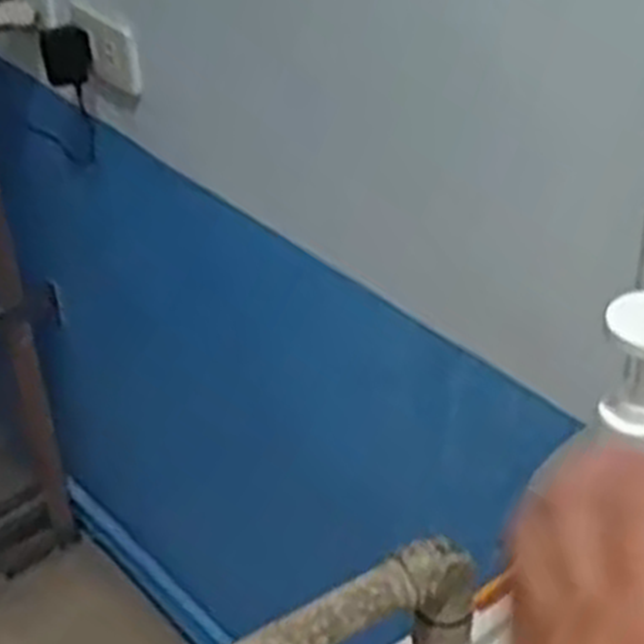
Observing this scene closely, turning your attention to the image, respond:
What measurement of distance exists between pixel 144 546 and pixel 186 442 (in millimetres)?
214

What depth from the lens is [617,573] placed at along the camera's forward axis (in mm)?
338

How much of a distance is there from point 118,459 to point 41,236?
40.9cm

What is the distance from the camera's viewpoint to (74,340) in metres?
1.728

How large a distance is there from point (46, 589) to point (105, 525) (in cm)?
20.5

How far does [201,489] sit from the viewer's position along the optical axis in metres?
1.837

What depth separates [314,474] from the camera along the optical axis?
5.839ft

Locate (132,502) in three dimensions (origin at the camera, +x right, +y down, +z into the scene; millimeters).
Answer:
(-311, 300, 1862)

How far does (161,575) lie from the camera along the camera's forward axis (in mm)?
1896

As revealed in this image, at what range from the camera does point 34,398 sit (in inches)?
69.97

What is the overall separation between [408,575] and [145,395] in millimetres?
1334

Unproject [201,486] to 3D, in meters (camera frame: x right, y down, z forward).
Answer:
(-0.196, 0.270, 1.833)

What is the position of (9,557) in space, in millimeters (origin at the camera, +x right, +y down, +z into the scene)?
(-499, 380, 1807)

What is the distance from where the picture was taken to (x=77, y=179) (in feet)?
5.066

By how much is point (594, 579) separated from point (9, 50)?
1266 mm

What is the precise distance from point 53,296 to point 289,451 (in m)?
0.423

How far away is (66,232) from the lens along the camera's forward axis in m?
1.588

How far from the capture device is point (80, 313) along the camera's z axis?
1702mm
